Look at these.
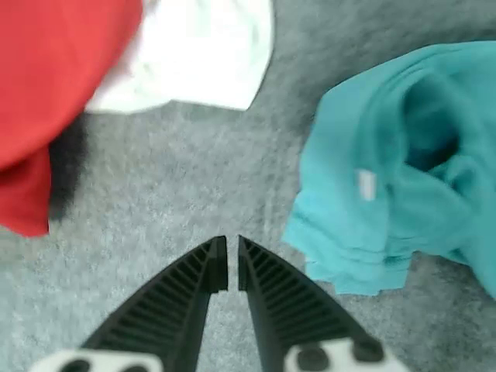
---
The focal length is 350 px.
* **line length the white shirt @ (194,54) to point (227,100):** 33 millimeters
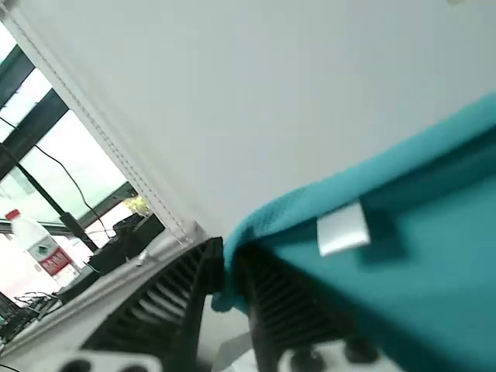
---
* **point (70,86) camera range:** 695 millimeters
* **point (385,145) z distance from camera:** 556 millimeters
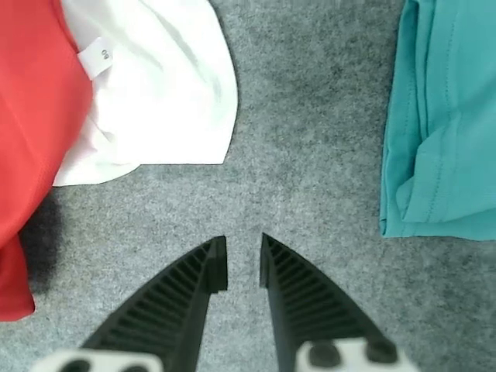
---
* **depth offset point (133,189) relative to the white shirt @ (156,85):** 32 millimeters
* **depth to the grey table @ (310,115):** 206 millimeters
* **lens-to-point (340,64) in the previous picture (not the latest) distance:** 543 millimeters
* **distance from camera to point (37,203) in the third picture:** 178 millimeters
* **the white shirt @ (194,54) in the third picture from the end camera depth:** 208 millimeters
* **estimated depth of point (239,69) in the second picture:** 590 millimeters
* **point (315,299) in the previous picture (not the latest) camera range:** 96 millimeters
